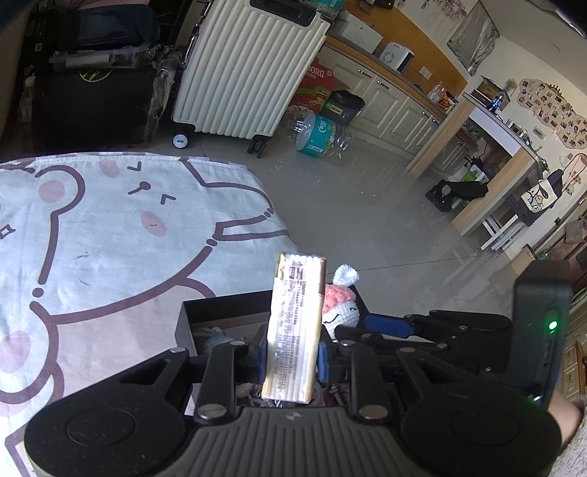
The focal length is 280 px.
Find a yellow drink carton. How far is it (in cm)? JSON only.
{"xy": [296, 322], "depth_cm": 12.4}
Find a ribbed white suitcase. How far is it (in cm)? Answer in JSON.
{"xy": [245, 69], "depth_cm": 61.6}
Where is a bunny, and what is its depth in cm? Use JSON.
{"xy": [341, 307], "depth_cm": 26.0}
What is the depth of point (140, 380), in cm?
7.2
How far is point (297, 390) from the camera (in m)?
0.120
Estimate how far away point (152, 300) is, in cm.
26.5
